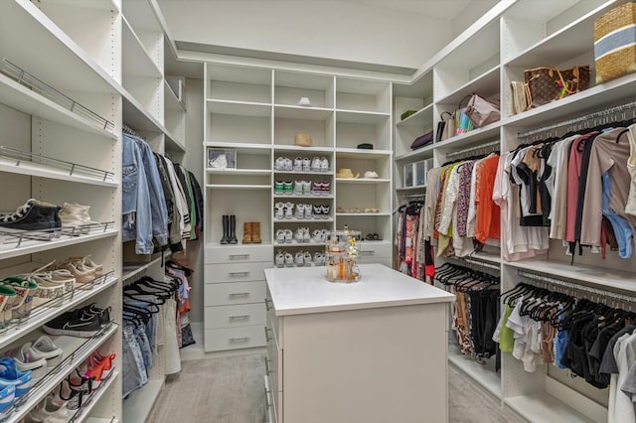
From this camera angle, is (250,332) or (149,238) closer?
(149,238)

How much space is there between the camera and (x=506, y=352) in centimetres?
205

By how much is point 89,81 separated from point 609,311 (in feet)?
9.31

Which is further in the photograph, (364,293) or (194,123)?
(194,123)

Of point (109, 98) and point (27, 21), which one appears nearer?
point (27, 21)

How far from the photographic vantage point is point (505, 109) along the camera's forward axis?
6.88 ft

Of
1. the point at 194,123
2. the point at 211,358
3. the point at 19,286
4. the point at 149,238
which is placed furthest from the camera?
the point at 194,123

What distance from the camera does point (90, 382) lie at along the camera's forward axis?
53.5 inches

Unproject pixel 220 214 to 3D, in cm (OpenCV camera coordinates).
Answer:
(-105, 4, 330)

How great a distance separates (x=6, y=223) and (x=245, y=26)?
2.59 m

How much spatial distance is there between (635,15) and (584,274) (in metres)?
1.23

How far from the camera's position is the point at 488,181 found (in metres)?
2.20

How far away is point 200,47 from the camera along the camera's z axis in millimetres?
2812

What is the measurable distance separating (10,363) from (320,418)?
1.12 m

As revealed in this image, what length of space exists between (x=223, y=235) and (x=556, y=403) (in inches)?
118

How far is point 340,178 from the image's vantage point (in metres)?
3.23

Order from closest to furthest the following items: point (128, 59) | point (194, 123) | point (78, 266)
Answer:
point (78, 266) < point (128, 59) < point (194, 123)

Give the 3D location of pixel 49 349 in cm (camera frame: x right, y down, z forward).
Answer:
(-109, 56, 125)

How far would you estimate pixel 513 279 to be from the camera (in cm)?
214

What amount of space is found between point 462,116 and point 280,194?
177 centimetres

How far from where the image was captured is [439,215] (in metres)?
2.69

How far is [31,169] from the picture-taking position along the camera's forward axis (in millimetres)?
956

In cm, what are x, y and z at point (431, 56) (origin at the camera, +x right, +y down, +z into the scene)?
(124, -169, 336)
